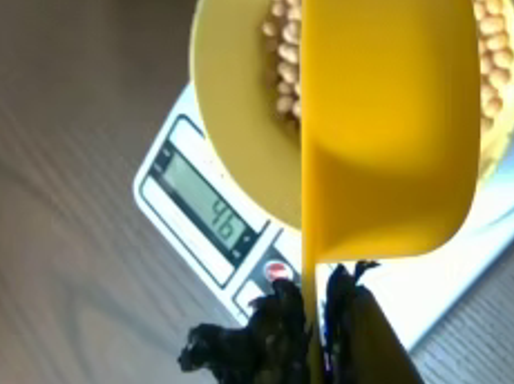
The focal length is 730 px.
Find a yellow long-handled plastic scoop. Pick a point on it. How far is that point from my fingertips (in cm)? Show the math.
Where the fingertips would meet: at (293, 356), depth ~ 9.5 cm
Yellow long-handled plastic scoop: at (398, 130), depth ~ 9.3 cm
Ahead = object depth - fingertip depth = 9.3 - 9.5 = -0.2 cm
Right of the fingertips ~ 1.3 cm
Down from the fingertips ~ -3.0 cm
Total distance = sqrt(ahead**2 + right**2 + down**2) = sqrt((-0.2)**2 + 1.3**2 + (-3.0)**2) = 3.3 cm
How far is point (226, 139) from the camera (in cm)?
26.2
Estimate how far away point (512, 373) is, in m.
0.292
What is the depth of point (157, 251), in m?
0.381
